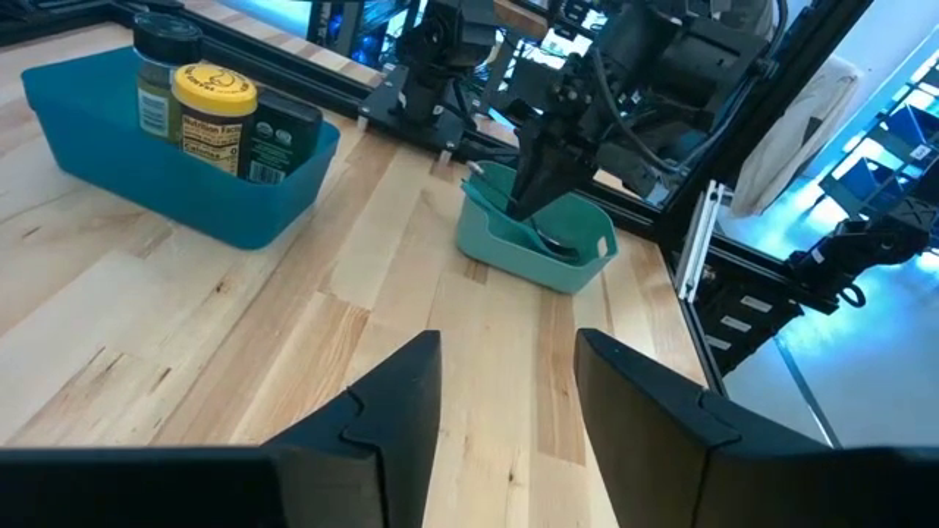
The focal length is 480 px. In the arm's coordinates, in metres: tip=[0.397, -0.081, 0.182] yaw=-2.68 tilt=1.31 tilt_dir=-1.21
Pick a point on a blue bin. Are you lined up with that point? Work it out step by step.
Blue bin: at (222, 192)
Spot straight below the gripper: below the picture
Gap right in the picture ≈ -0.147 m
Gap up in the picture ≈ 0.217 m
Picture right, in the arm's axes = (cos(yaw), sin(yaw)) = (cos(-2.68), sin(-2.68)) = (-0.895, -0.445)
Picture up, in the arm's axes = (-sin(yaw), cos(yaw)) = (0.445, -0.895)
Move = gap right × picture right + gap up × picture up = -0.147 × (-0.895, -0.445) + 0.217 × (0.445, -0.895) = (0.228, -0.129) m
Goal = tip + move = (0.397, -0.081) + (0.228, -0.129) = (0.625, -0.210) m
Length of the move = √(0.228² + (-0.129)²) = 0.262 m
Lined up (within 0.02 m)? 0.262 ≥ 0.02, so no
